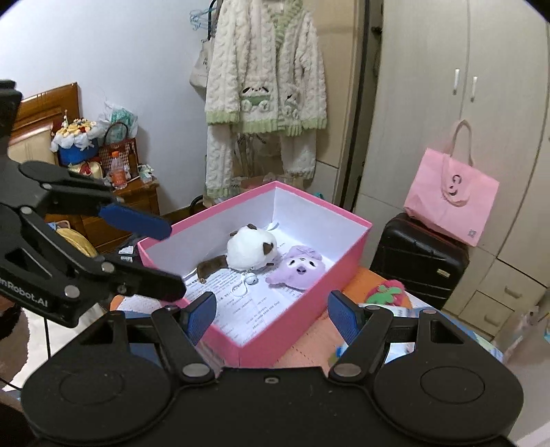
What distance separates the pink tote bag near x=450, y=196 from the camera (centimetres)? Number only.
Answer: 72.3
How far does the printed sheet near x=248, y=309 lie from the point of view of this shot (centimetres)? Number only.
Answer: 36.6
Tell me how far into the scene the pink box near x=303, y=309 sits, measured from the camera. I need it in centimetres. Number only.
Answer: 28.4
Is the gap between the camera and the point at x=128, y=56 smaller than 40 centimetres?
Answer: No.
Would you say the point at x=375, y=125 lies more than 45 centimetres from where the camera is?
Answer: Yes.
